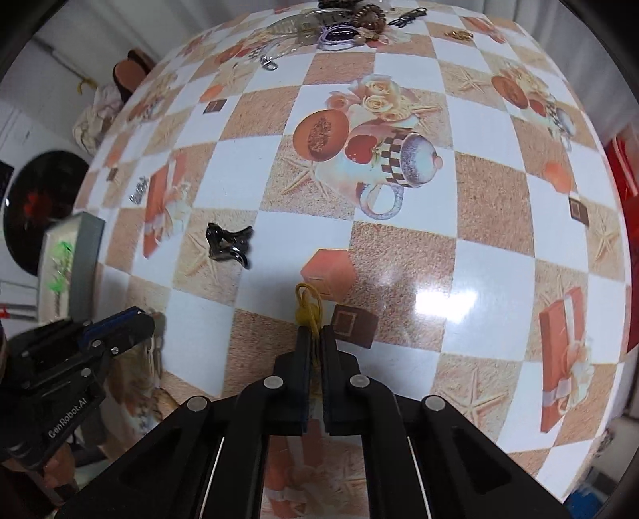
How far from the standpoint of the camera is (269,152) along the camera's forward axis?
17.0 centimetres

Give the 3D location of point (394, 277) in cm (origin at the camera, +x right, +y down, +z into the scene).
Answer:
(4.6, 0.3, 13.4)

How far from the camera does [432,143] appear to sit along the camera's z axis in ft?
0.46

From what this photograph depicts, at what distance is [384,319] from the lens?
13.2cm

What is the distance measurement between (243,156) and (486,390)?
0.24 m

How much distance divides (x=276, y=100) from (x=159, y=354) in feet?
0.79

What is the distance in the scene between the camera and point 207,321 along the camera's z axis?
0.516 feet

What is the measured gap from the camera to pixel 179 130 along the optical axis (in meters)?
0.21

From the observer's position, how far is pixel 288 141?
168mm

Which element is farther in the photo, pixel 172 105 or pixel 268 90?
pixel 172 105

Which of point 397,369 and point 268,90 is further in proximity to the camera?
point 268,90

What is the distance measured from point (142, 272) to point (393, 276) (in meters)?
0.20

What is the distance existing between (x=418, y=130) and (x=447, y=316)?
0.13m

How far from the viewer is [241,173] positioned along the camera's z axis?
17.2cm

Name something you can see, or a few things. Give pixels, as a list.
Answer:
- yellow cord bracelet (307, 307)

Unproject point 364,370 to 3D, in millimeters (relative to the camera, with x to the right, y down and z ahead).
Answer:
(29, 55, 129)

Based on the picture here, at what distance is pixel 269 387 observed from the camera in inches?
2.89

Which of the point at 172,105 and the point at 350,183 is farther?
the point at 172,105
